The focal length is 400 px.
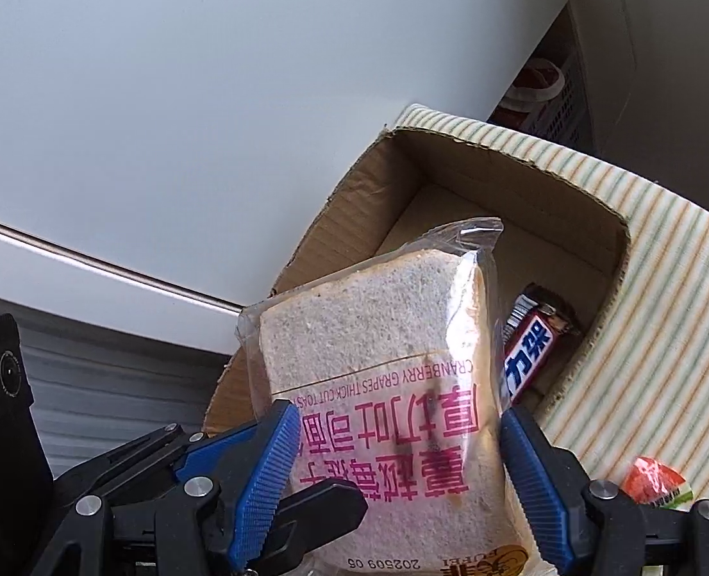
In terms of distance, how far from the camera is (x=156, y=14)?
0.537 ft

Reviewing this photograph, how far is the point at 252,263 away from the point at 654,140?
0.725 m

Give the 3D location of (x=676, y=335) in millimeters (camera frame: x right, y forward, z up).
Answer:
(174, 158, -24)

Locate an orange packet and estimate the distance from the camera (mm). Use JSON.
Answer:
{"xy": [656, 482], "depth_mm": 130}

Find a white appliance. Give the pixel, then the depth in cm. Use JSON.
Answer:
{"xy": [168, 65], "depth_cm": 18.8}

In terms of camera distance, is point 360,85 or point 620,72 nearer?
point 360,85

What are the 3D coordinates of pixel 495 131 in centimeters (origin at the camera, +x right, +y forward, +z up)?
(10.0, 25.7, 11.6)

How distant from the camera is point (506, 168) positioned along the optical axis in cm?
18.9

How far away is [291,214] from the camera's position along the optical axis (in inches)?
12.13

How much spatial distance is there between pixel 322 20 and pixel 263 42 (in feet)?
0.164

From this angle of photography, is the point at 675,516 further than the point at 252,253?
No

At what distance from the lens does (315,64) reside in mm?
253

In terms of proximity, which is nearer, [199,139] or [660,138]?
[199,139]

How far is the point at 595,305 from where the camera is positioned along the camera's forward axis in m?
0.187

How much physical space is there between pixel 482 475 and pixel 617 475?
129mm

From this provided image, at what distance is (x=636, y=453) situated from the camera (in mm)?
155

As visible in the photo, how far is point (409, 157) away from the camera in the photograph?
0.815 ft

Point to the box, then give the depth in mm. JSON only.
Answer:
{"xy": [457, 187], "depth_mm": 248}

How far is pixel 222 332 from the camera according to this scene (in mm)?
307

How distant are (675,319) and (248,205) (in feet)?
0.954
